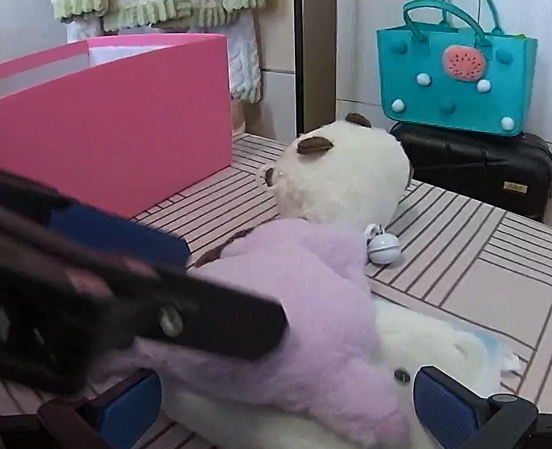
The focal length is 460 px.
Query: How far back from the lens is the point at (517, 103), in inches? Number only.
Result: 28.8
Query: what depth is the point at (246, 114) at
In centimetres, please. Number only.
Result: 134.2
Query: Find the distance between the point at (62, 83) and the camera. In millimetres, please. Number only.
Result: 222
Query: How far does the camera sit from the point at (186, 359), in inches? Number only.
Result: 5.3
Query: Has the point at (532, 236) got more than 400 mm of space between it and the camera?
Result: no
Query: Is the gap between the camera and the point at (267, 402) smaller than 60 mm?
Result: no
